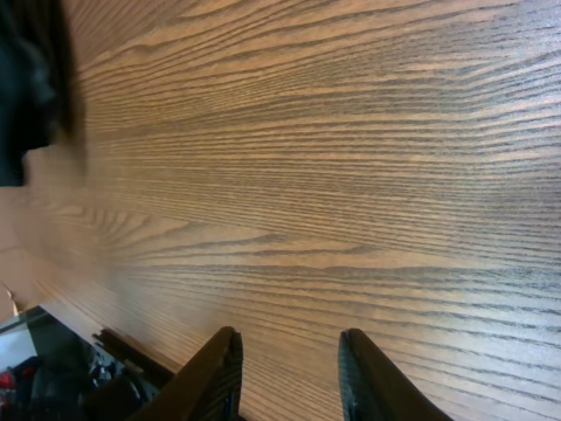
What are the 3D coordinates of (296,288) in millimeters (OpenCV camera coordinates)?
(12, 56, 274)

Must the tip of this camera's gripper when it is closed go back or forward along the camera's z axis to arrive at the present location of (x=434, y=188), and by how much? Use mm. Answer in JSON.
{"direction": "forward", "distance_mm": 92}

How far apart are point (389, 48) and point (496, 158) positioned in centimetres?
7.3

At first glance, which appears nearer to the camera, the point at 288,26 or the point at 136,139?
the point at 288,26

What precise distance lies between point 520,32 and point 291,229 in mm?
167

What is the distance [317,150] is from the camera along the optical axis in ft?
0.752

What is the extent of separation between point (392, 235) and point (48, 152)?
0.534 metres

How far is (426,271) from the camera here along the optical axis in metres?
0.202

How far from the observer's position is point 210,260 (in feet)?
1.112

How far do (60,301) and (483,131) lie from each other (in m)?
0.787

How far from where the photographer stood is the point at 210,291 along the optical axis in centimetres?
35.4

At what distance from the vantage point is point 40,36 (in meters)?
0.401

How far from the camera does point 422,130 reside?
18.3 cm

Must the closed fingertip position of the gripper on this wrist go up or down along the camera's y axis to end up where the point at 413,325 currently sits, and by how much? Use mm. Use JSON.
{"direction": "down", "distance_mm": 32}

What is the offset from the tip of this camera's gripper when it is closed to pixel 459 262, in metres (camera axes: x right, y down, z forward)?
(0.088, -0.008, 0.093)

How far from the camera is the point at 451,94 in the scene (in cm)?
17.0

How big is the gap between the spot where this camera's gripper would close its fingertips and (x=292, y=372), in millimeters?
229

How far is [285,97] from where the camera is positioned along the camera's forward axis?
23.4cm

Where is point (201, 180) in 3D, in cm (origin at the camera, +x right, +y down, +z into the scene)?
(-6.5, -2.5, 31.7)

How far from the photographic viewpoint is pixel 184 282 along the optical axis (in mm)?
383

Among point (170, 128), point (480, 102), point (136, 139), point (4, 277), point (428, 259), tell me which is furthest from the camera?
point (4, 277)

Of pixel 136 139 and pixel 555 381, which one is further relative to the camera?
pixel 136 139

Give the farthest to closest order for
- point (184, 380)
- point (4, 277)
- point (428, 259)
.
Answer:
point (4, 277) → point (428, 259) → point (184, 380)

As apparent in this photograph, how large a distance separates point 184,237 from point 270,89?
0.179 metres

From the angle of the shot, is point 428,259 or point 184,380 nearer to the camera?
point 184,380

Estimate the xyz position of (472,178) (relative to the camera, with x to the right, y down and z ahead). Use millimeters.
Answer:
(89, -15, 173)

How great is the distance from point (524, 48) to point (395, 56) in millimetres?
55
